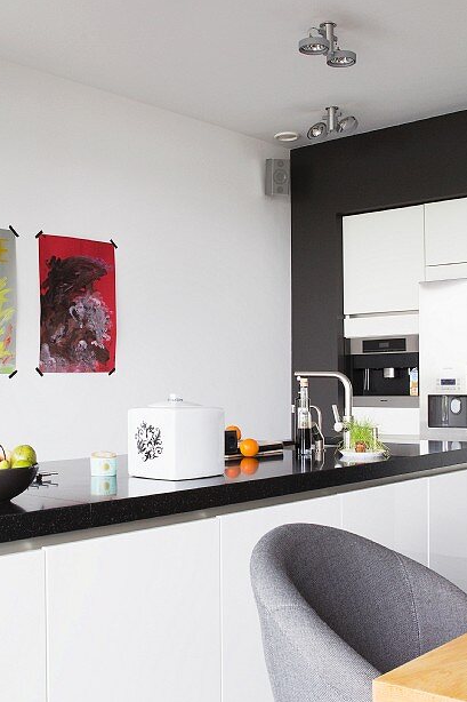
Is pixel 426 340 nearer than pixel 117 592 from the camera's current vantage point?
No

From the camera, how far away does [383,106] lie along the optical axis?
208 inches

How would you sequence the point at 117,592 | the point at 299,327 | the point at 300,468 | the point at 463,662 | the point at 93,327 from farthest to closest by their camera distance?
the point at 299,327
the point at 93,327
the point at 300,468
the point at 117,592
the point at 463,662

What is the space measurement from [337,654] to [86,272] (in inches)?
146

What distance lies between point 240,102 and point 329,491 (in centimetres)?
308

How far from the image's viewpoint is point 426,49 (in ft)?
14.4

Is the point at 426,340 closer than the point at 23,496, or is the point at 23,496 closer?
the point at 23,496

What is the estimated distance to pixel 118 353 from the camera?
5.03 metres

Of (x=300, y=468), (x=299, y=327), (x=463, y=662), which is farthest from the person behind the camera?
(x=299, y=327)

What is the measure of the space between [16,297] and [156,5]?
159 centimetres

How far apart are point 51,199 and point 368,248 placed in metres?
2.12

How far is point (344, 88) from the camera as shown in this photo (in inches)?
196

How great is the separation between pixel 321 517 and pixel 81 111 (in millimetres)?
2997

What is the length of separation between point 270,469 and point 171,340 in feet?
8.77

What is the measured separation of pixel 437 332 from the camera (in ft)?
17.7

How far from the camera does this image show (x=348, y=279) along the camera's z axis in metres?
5.92

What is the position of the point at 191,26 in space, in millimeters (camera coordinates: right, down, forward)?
(-190, -1461, 4077)

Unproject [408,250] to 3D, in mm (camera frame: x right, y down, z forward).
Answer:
(1082, -619, 5600)

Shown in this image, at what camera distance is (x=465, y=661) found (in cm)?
130

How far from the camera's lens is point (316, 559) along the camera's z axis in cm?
176

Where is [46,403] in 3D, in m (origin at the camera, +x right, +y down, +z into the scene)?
(-0.97, 0.27, 4.67)

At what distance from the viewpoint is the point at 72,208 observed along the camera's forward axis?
4820 mm

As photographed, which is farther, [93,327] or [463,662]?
[93,327]
